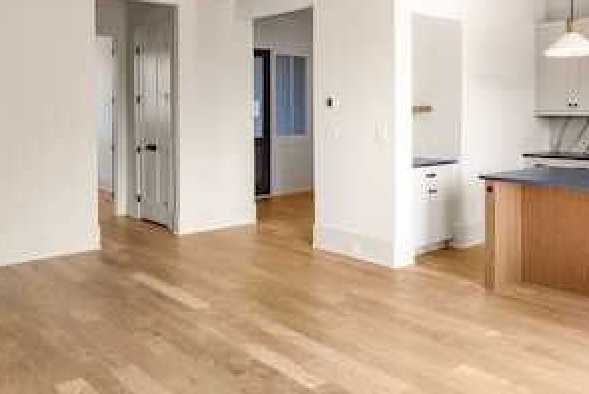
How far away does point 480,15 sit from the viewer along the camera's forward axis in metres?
5.58

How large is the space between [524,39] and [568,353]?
4098 millimetres

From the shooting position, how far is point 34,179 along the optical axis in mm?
5926

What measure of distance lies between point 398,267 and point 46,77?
12.1 ft

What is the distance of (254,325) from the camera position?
392 centimetres

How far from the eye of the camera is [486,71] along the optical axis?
571 centimetres

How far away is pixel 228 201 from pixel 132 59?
2.26m

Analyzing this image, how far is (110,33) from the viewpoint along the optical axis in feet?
25.3

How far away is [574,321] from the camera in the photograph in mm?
3614

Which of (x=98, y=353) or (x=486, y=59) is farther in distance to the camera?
(x=486, y=59)

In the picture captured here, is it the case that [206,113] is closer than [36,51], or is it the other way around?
[36,51]

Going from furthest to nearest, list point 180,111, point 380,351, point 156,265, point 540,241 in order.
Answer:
point 180,111, point 156,265, point 540,241, point 380,351

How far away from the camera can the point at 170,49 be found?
674 cm

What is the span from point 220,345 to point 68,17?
3801mm

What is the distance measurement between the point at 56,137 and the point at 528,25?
16.5 feet

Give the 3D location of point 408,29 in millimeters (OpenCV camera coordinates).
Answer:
(1007, -1485, 4905)

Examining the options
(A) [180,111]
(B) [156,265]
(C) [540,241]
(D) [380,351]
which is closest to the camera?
(D) [380,351]

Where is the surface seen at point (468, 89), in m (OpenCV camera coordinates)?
(1.75, -1.08, 5.56)

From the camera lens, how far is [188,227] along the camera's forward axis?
683 cm

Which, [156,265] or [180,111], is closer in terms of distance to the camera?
[156,265]

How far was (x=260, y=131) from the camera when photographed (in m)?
9.24

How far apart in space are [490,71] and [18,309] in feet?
14.9

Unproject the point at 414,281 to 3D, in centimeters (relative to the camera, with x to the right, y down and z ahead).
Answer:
(98, 66, 469)
